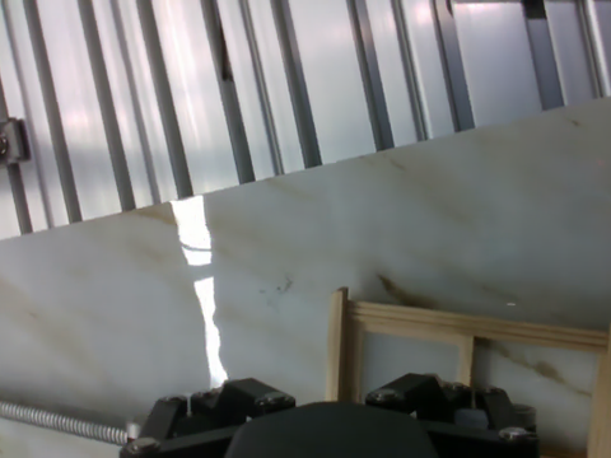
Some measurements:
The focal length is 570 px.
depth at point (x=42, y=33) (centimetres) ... 36.1
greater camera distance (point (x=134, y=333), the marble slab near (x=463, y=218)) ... point (x=134, y=333)
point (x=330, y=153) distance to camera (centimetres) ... 29.8
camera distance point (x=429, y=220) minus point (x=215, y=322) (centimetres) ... -5.1
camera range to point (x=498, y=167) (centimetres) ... 26.5
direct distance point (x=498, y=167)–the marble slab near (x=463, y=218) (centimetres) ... 2.9
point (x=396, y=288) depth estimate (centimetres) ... 28.9
